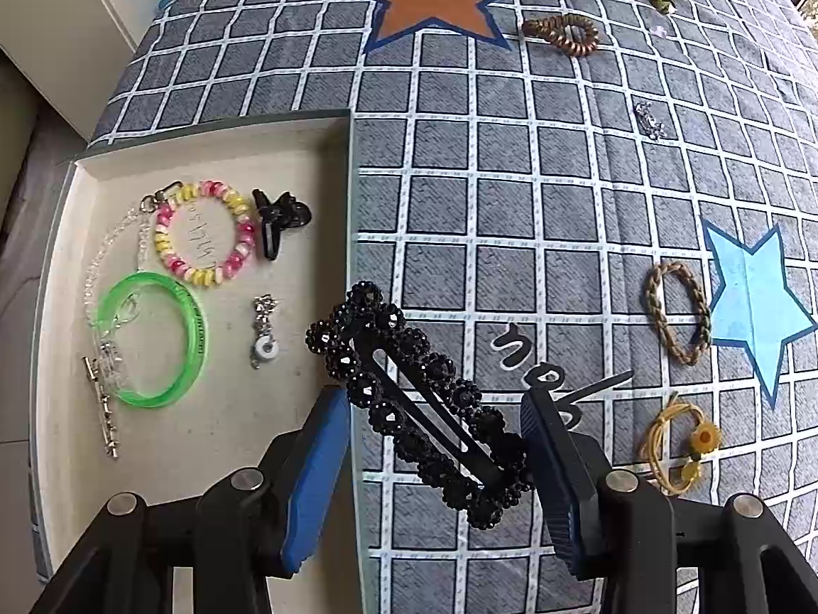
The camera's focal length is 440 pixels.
[request] Between saying the silver clip at (89,364) is on the photo's right and saying it is on the photo's left, which is the mistake, the second or the first?
[reply] The first
[request] Hauling the silver clip at (89,364) over to the black beaded hair clip at (365,325), which side of the silver clip at (89,364) is the trailing side, left or right?
[reply] Left
[request] If we cropped this photo down to only its left half, would the small charm at (266,348) still be in it?
[reply] Yes
